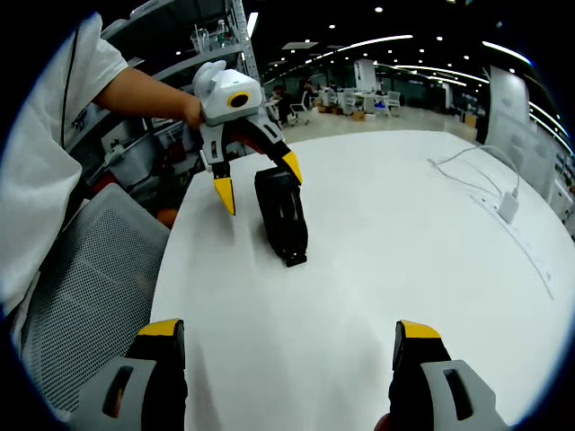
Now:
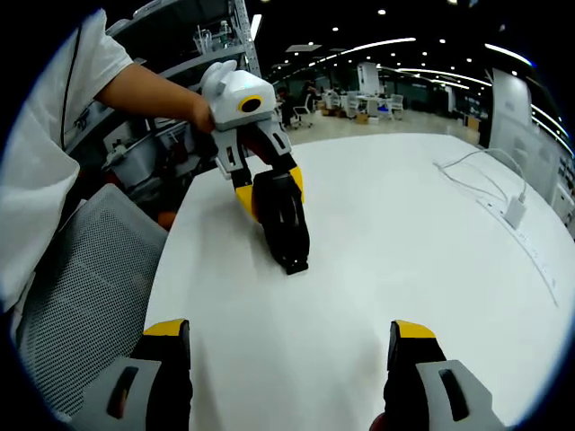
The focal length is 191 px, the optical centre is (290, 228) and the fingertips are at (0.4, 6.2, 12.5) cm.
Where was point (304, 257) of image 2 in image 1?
[303, 250]
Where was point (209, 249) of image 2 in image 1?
[210, 245]
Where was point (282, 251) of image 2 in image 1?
[282, 244]
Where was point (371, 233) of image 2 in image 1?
[367, 228]
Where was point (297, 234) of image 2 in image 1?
[296, 228]
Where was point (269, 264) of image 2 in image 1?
[269, 257]
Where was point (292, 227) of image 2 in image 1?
[291, 221]
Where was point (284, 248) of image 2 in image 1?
[283, 240]
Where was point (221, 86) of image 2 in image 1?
[212, 84]
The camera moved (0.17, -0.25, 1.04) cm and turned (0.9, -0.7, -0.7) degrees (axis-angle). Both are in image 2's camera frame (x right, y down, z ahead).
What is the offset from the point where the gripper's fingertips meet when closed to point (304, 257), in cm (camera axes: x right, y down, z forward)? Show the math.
Same point in image 1: (303, 250)
Lens distortion: small
Without the rotation = (303, 250) rotated by (-0.9, 0.7, 0.7) degrees = (305, 253)
Parallax in y = 253 - 257 = -4 px, too small to triangulate
Depth by eye ≈ 19.5 cm
Right of the camera = (x - centre x) * depth / focal length = (304 - 290) * 19.5 / 191 = 1.4 cm
Down from the camera = (y - centre y) * depth / focal length = (257 - 228) * 19.5 / 191 = 3.0 cm
From the fingertips = (right, down, depth) - fingertips = (1.4, 3.0, 19.5) - (0.4, 6.2, 12.5) = (1.0, -3.2, 7.0) cm
Is that point where the fingertips would close? no
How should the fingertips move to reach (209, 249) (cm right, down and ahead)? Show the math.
Same point in image 1: (210, 245)
Lens distortion: small
Without the rotation = (210, 245) rotated by (-0.9, 0.7, 0.7) degrees = (212, 247)
Parallax in x = 212 - 209 = 3 px, too small to triangulate
Depth by eye ≈ 23.8 cm
Right of the camera ≈ -10.7 cm
Down from the camera ≈ 2.8 cm
From the fingertips = (right, down, depth) - fingertips = (-10.7, 2.8, 23.8) - (0.4, 6.2, 12.5) = (-11.1, -3.4, 11.3) cm
Is that point where the fingertips would close? no
